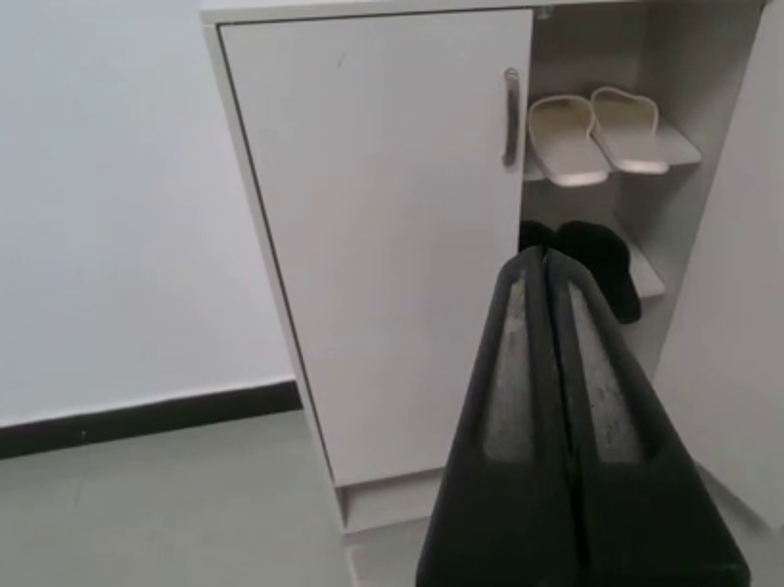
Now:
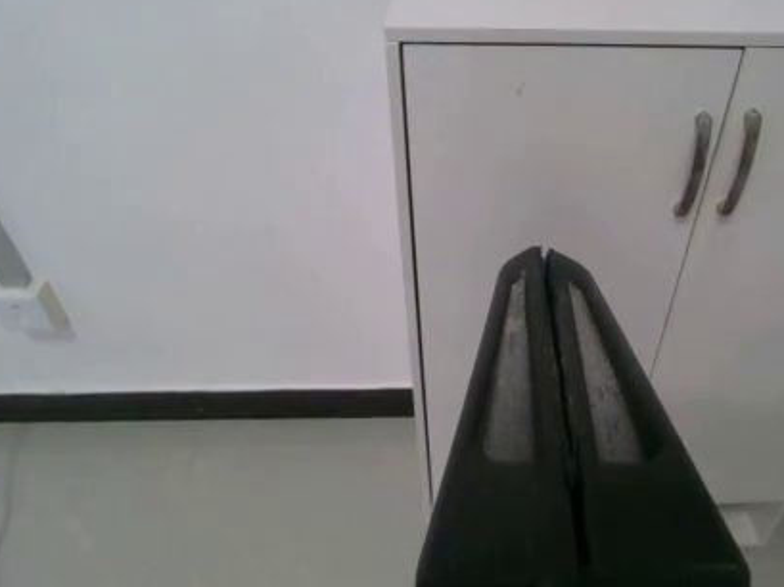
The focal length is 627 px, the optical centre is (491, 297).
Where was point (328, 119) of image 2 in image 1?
[176, 117]
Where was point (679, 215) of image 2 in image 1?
[508, 165]
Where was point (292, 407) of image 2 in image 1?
[184, 417]
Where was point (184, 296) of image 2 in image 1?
[50, 316]
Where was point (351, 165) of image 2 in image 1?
[207, 162]
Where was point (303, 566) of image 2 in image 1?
[215, 569]
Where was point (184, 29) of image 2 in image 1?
[5, 36]
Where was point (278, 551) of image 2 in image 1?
[187, 559]
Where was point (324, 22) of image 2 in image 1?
[156, 19]
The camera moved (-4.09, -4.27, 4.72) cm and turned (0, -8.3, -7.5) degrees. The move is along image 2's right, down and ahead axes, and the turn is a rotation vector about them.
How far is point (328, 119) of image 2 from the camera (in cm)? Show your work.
In image 1: (176, 117)
Lens distortion: small
With the camera's turn undone = (176, 117) rotated by (0, 8.3, 7.5) degrees = (307, 95)
Parallax in y = 95 - 119 = -24 px
Pixels from centre = 95 - 297 = -202 px
Depth = (focal length · move down - pixels from centre · move ahead) / parallax = (627 · (-4.27) - (-202) · 4.72) / (-24) = (-2677.29 - (-953.44)) / (-24) = -1723.85 / (-24) = 71.8 cm
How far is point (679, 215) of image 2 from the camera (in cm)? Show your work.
In image 1: (508, 165)
Lens distortion: small
With the camera's turn undone = (508, 165) rotated by (0, 8.3, 7.5) degrees = (617, 172)
Parallax in x = 617 - 679 = -62 px
Pixels from centre = 617 - 491 = 126 px
Depth = (focal length · move right - pixels from centre · move ahead) / parallax = (627 · (-4.09) - 126 · 4.72) / (-62) = (-2564.43 - 594.72) / (-62) = -3159.15 / (-62) = 51.0 cm
